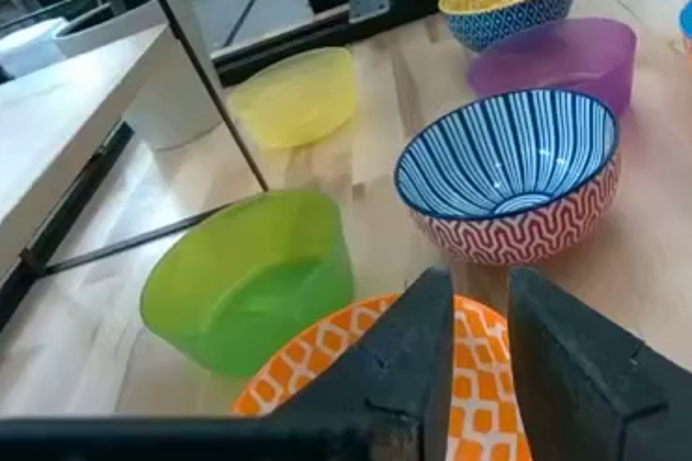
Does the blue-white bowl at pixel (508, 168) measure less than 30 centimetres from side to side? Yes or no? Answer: Yes.
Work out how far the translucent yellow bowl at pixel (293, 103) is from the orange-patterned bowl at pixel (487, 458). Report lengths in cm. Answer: 46.7
